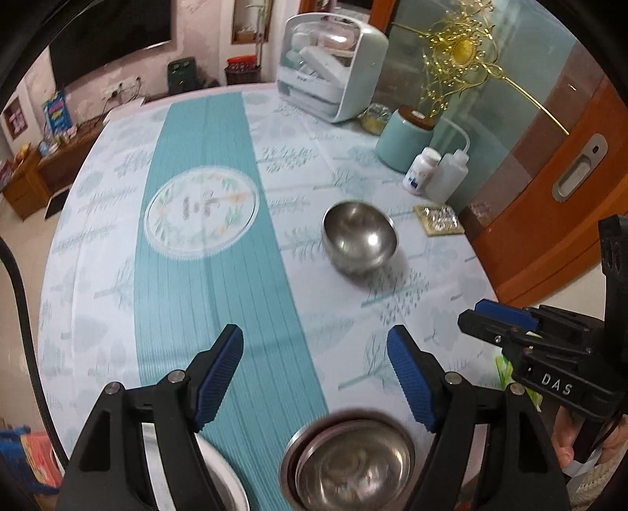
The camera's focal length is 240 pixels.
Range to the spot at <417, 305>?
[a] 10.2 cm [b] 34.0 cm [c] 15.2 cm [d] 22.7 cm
[b] 34.0 cm
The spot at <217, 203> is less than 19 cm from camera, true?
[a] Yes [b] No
[b] No
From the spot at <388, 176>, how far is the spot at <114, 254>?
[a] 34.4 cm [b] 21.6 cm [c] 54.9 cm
[c] 54.9 cm
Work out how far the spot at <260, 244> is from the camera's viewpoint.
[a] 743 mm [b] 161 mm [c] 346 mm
[c] 346 mm
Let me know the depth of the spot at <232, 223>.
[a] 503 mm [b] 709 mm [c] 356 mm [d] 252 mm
[c] 356 mm
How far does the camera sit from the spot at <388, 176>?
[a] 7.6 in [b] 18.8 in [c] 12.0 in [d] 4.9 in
[b] 18.8 in
